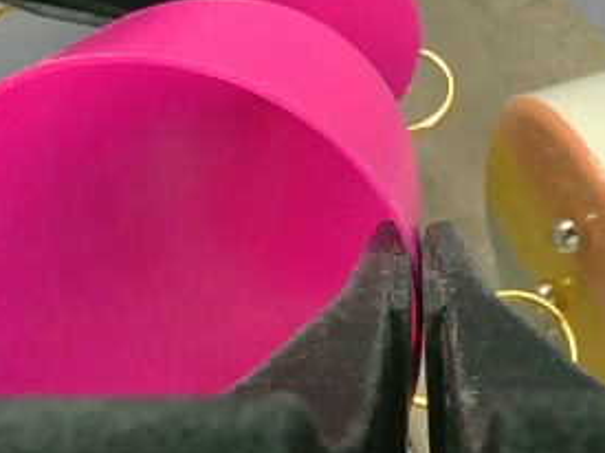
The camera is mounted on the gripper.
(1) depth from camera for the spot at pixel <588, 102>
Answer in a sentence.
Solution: The spot at pixel <588, 102> has a depth from the camera of 46.0 centimeters.
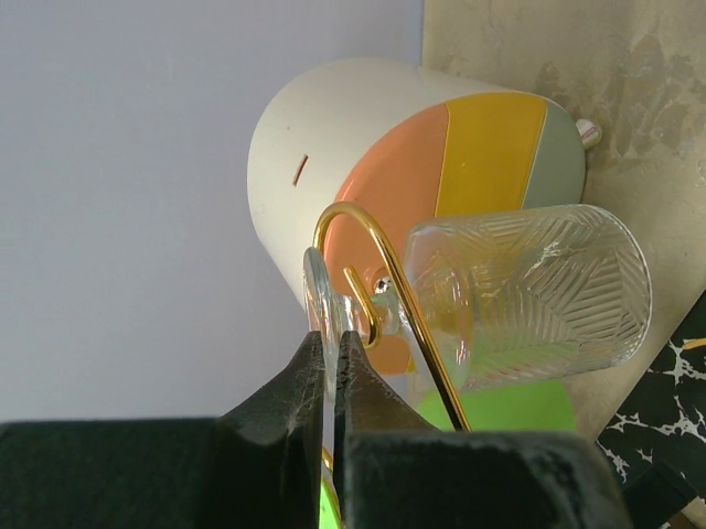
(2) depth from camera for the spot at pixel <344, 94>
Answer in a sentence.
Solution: The spot at pixel <344, 94> has a depth from the camera of 30.2 centimeters.
